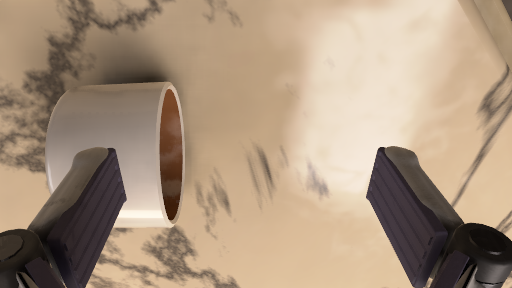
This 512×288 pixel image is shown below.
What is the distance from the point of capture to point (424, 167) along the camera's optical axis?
29.0cm

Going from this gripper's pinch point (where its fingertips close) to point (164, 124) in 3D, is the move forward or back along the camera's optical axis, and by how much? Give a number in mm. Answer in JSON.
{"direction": "forward", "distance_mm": 106}

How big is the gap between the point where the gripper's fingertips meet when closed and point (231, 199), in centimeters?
15.8

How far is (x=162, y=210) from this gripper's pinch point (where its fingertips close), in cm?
6.6

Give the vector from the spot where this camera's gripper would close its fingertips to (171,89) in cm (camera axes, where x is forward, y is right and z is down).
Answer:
(7.5, -4.8, -4.4)

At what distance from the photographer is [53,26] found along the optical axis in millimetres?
206

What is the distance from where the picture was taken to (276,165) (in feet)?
0.901

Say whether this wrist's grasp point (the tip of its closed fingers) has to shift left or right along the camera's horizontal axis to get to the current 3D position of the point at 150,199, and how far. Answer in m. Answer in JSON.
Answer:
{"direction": "left", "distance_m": 0.049}

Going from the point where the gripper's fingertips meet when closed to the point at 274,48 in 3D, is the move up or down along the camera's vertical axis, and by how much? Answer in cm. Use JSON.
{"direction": "up", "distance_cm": 7.2}

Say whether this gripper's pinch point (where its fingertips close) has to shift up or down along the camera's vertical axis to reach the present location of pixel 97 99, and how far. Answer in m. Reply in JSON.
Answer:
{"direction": "up", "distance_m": 0.034}

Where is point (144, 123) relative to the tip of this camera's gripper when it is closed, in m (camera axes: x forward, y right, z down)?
(0.034, -0.051, -0.021)

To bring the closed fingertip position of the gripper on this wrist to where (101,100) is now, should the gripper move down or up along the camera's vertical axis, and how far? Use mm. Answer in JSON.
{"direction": "up", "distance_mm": 33}

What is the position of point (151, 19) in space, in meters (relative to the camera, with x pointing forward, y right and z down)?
(0.209, -0.062, -0.074)

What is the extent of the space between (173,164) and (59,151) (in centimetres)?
8.9

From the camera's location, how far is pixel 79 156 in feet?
0.394

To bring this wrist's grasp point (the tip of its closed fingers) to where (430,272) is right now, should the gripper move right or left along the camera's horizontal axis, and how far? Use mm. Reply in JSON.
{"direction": "right", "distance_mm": 54}

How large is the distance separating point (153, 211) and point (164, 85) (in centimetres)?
6.7

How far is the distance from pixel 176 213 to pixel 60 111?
89 millimetres

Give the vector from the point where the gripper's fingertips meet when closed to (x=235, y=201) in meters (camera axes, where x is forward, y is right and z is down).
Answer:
(0.155, -0.014, 0.037)

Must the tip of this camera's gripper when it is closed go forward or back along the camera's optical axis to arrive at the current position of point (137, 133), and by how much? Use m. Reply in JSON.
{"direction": "forward", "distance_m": 0.033}
